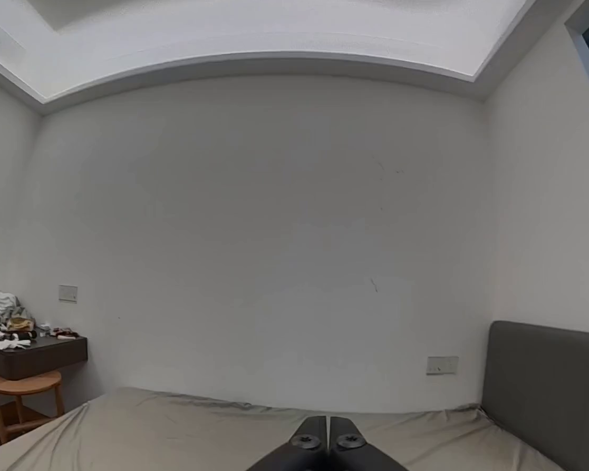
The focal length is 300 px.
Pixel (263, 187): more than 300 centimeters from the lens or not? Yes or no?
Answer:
No
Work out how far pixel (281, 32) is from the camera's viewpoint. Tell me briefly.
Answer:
Approximately 165 centimeters.
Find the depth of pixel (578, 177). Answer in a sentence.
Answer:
It's 80 centimeters away.
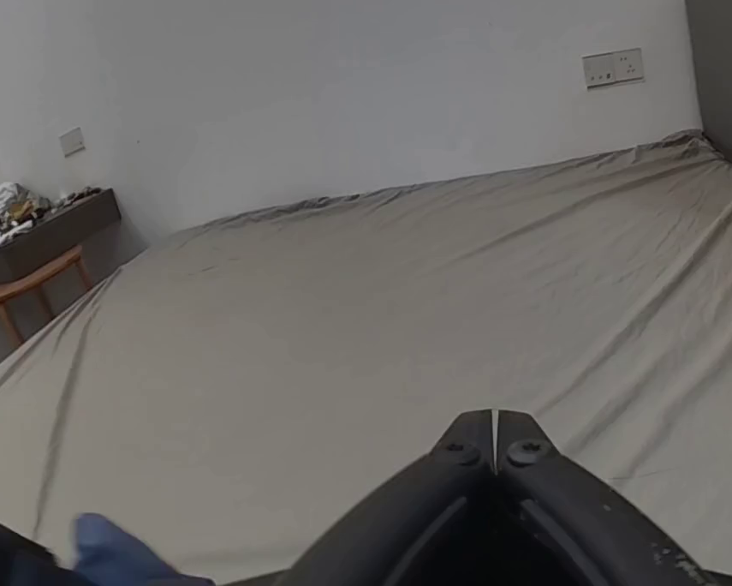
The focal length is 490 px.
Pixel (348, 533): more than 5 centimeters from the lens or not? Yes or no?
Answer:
Yes
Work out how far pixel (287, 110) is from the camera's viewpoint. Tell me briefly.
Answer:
Approximately 154 centimeters.
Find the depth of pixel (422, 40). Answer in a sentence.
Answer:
It's 129 centimeters away.
